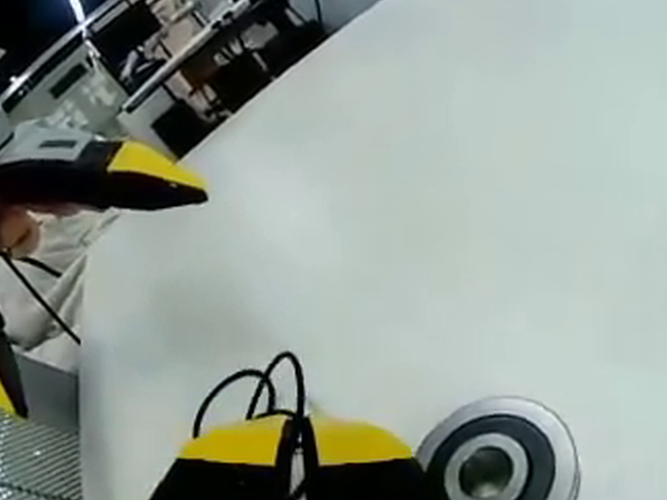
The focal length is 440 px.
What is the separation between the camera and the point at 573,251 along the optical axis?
140 mm

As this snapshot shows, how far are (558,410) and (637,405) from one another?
0.024m

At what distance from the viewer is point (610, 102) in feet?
0.577

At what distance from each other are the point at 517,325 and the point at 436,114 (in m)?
0.172

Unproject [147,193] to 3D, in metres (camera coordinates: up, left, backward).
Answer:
(0.025, 0.084, -0.185)

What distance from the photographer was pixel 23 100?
3.830 m

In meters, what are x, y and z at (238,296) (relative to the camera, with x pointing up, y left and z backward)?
(-0.026, 0.052, -0.239)

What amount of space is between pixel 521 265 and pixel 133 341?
24.0cm

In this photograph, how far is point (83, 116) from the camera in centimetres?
395.5

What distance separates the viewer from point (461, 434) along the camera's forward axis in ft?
0.327

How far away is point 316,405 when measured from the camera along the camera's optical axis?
0.512ft

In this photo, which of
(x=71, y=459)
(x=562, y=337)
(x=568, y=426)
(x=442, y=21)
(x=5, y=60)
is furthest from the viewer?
(x=5, y=60)

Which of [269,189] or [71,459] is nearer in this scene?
[71,459]

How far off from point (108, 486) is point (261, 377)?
0.332 ft

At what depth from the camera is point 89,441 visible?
0.209 metres

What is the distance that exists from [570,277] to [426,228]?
7.5 cm

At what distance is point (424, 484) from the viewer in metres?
0.075

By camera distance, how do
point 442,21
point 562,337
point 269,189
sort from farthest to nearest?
point 442,21 → point 269,189 → point 562,337

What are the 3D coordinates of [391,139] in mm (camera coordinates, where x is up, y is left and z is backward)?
(70, -38, -273)

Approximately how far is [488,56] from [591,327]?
235 millimetres

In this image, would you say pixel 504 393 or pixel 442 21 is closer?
pixel 504 393

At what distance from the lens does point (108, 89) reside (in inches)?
155.08

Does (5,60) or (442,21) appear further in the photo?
(5,60)
